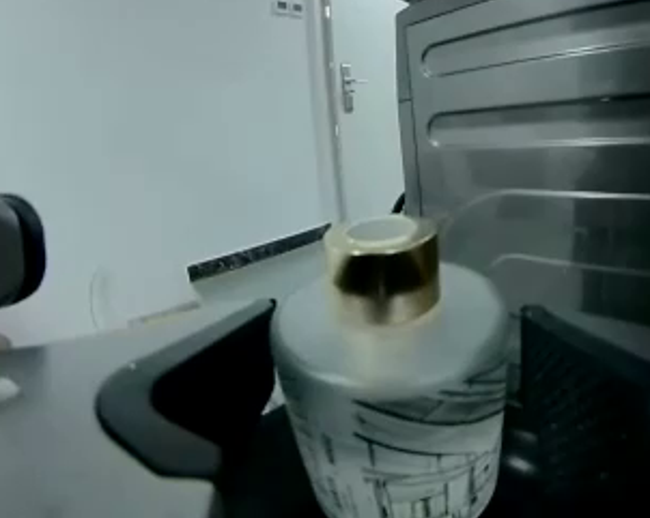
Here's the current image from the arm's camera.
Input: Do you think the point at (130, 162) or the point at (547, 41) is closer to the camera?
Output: the point at (547, 41)
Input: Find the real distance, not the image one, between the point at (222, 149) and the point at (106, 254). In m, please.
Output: roughly 0.76 m
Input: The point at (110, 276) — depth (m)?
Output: roughly 1.51 m
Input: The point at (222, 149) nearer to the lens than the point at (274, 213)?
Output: yes
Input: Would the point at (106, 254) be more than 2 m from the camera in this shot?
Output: no
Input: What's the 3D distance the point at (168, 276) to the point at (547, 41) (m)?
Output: roughly 1.79 m
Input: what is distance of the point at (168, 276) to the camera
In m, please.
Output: roughly 1.67 m
